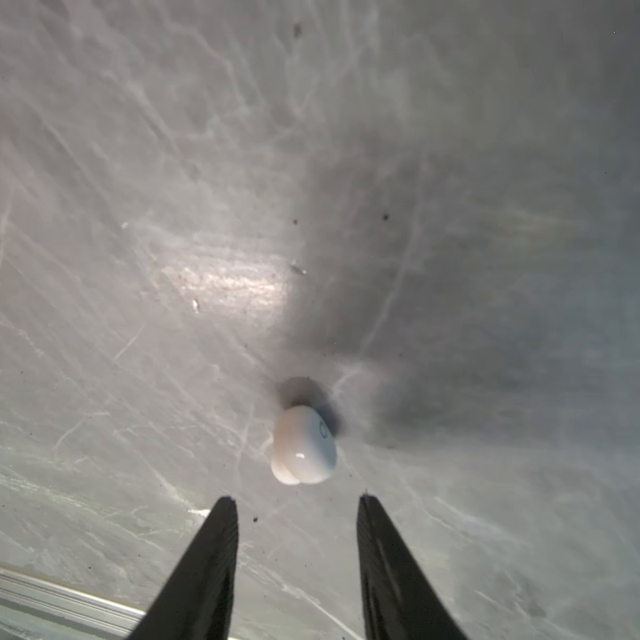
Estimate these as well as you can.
If the aim is to nudge the marble at (136, 209) so it ends up nearer the white earbud at (303, 461), should the gripper contact the marble at (136, 209) on its left or right side from the camera's perspective?

Left

If this photo is mirrored horizontally, which side of the marble at (136, 209) will the white earbud at (303, 461) be on, right or left?

Left

